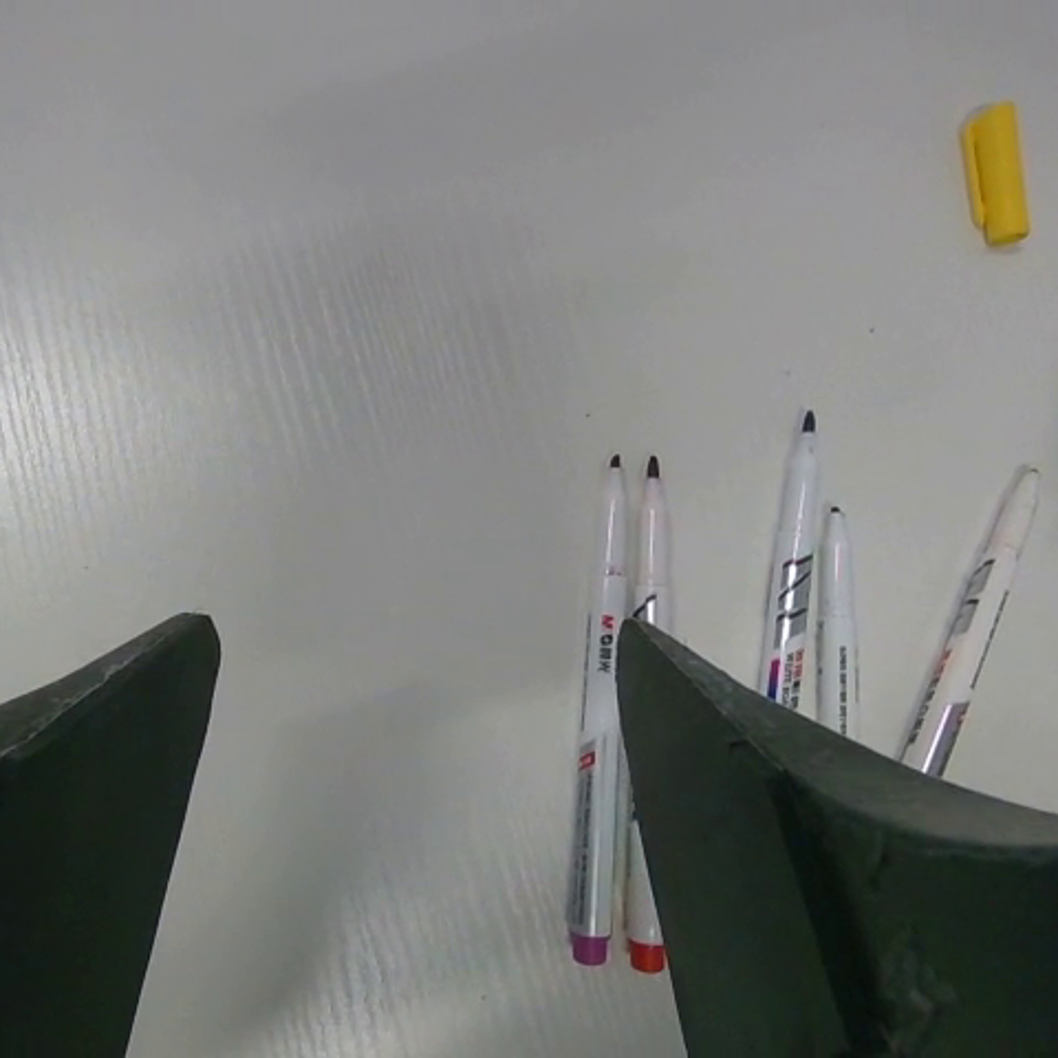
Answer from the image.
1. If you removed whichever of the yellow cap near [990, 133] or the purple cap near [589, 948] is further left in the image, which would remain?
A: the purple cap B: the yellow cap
B: the yellow cap
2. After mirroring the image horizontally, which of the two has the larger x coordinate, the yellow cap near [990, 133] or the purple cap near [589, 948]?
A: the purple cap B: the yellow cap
A: the purple cap
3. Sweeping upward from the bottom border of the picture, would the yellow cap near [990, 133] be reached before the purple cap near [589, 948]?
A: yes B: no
B: no
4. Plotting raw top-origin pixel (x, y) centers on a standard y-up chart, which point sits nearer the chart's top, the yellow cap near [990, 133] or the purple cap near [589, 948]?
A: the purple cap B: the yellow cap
A: the purple cap
